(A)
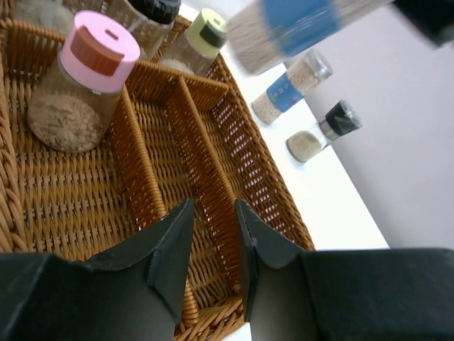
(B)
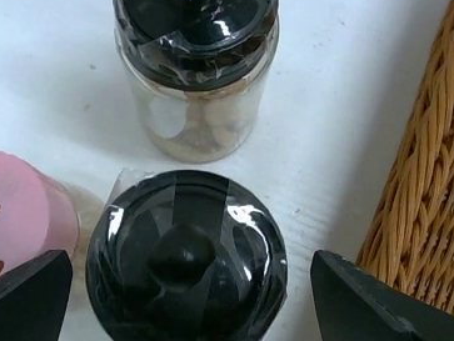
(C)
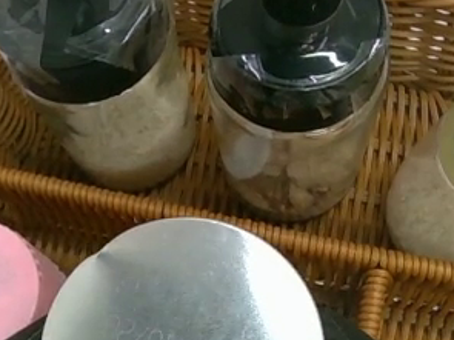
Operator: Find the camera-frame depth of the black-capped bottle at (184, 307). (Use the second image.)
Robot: 137 mm.
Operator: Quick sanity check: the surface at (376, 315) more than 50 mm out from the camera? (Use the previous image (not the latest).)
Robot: Yes.
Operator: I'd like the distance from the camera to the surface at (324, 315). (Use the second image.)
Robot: 132 mm.
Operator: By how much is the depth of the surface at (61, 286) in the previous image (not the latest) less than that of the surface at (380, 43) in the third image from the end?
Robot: 569 mm.
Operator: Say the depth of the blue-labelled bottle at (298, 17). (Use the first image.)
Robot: 208 mm.
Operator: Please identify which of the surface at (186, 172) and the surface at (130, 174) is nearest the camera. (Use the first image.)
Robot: The surface at (130, 174).
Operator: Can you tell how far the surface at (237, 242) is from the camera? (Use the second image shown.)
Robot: 143 mm.
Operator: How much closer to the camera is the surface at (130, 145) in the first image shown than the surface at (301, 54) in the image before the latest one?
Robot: 40 mm.
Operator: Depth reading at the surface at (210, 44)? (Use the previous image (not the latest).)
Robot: 165 mm.
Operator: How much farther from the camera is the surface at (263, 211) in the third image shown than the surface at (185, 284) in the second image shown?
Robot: 164 mm.
